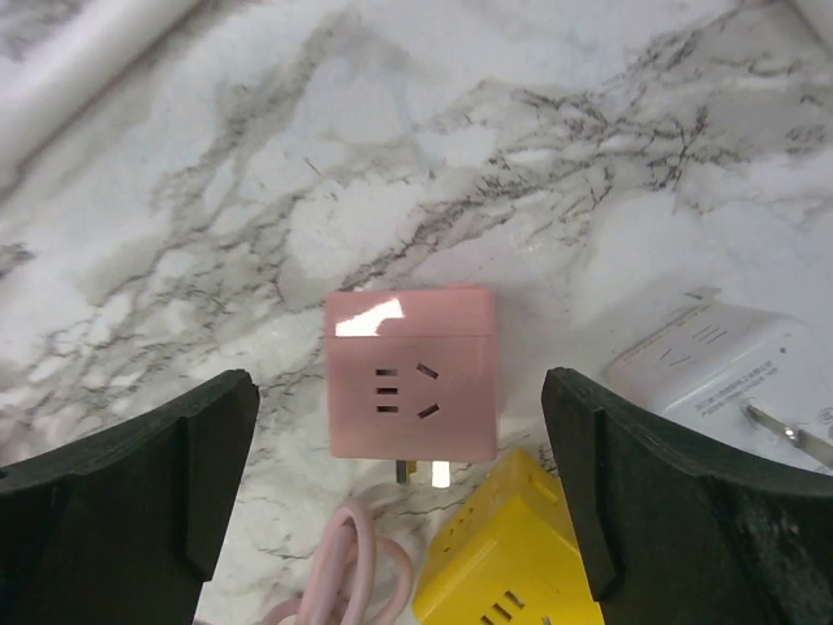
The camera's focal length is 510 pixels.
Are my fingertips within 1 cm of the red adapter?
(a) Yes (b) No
b
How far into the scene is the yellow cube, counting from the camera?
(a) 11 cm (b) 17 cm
b
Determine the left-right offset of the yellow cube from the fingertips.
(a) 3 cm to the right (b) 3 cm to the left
a
